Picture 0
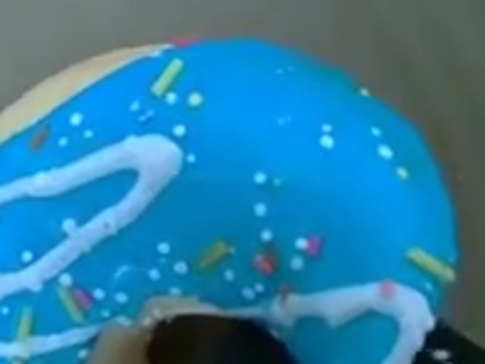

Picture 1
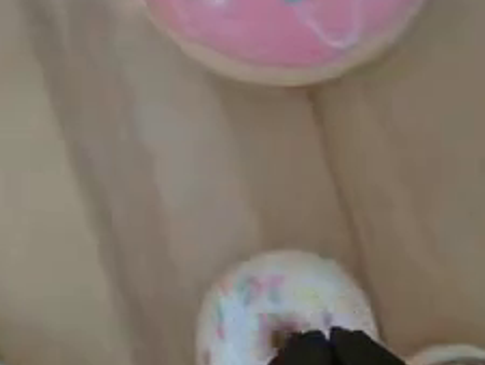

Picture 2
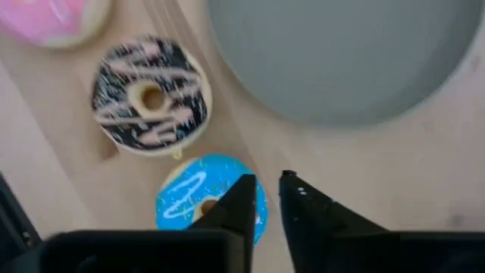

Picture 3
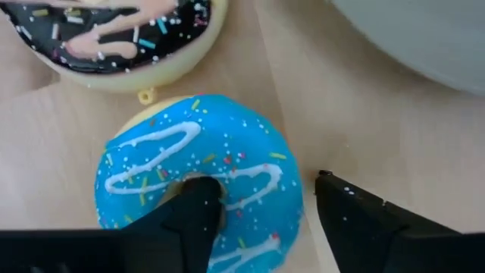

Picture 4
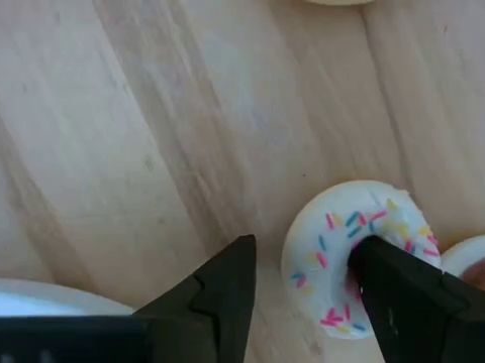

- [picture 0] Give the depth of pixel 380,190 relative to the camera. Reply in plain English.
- Somewhere near 8.3 cm.
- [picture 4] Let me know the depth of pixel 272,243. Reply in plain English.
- 10.1 cm, roughly.
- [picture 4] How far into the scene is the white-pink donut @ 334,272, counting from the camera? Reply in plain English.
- Depth: 9.1 cm.
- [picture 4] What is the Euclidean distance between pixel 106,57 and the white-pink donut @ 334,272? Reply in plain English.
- Around 8.6 cm.
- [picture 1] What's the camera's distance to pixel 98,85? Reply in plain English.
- Approximately 20.0 cm.
